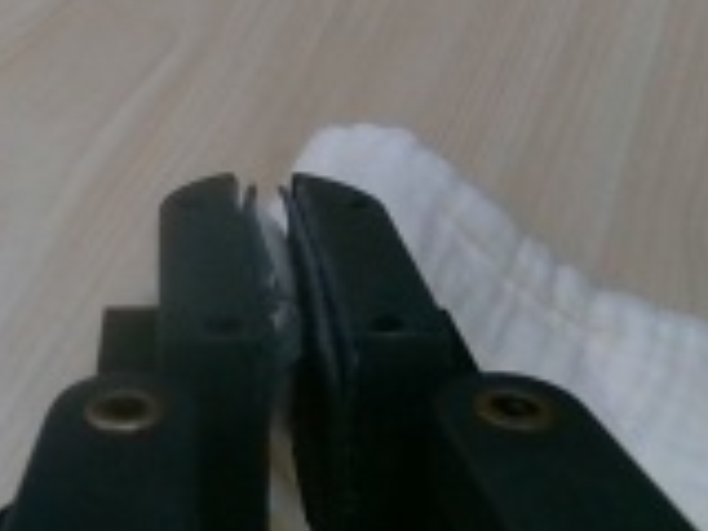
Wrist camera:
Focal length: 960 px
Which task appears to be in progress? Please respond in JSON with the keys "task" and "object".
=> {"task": "handling or grasping fabric", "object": "white cloth"}
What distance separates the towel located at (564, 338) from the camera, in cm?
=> 22.7
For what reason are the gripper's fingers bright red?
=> The gripper's fingers are not red but black.
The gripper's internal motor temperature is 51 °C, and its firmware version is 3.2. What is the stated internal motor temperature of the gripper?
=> 51 °C
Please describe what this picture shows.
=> The picture shows a dark two-fingered gripper in front of a piece of white, wrinkled fabric lying on a light surface with a wood-grain pattern.
